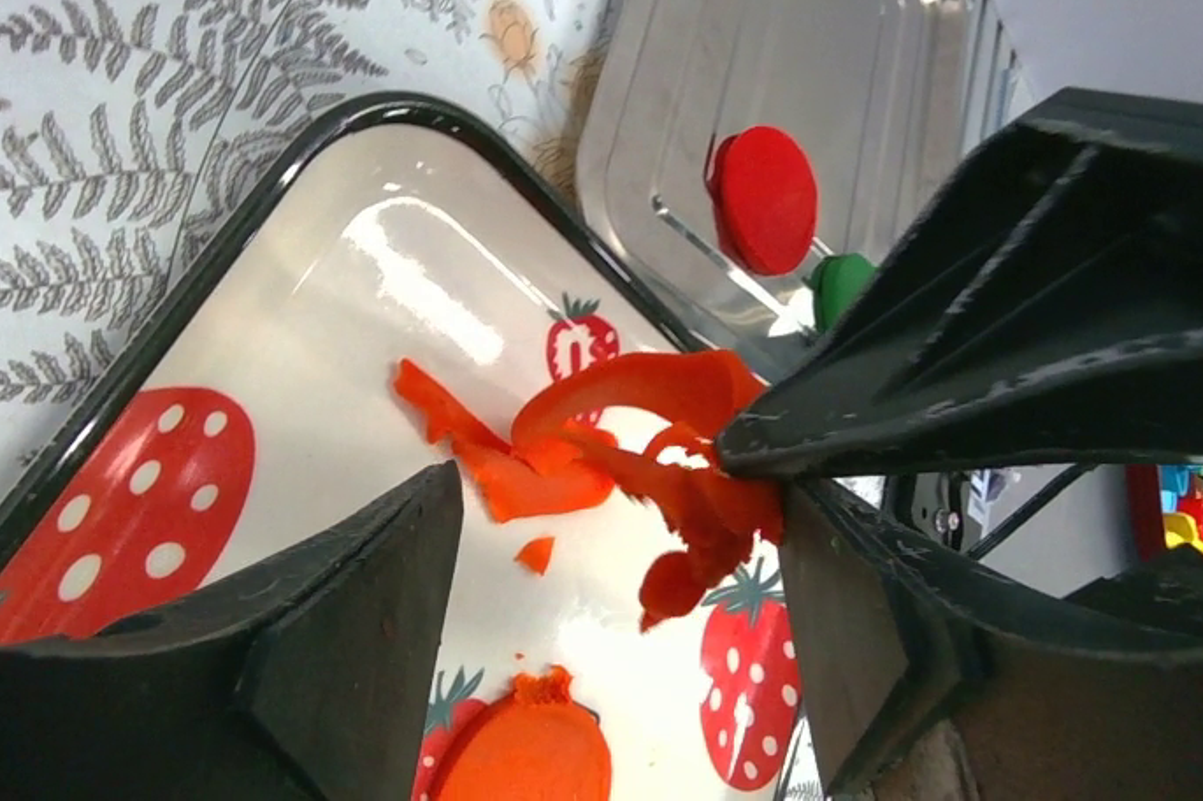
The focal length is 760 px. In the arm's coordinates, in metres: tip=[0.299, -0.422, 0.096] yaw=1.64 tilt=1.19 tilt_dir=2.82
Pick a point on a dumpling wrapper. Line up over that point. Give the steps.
Dumpling wrapper: at (525, 757)
Going straight down, the gripper lands at: (621, 482)
Error right in the picture ≈ 0.038 m, after correcting for the viewing angle (in raw pixels, the point is left of the landing spot)
Error up in the picture ≈ -0.077 m
Picture right, in the arm's axes = (cos(yaw), sin(yaw)) = (cos(1.64), sin(1.64)) = (-0.069, 0.998)
Picture up, in the arm's axes = (-sin(yaw), cos(yaw)) = (-0.998, -0.069)
Move = error right * picture right + error up * picture up = 0.038 * (-0.069, 0.998) + (-0.077) * (-0.998, -0.069) = (0.074, 0.043) m
Goal = tip + move = (0.299, -0.422) + (0.074, 0.043) = (0.373, -0.379) m
Distance to move = sqrt(0.074^2 + 0.043^2) = 0.086 m
Lined up already (within 0.02 m)? 0.086 >= 0.02, so no
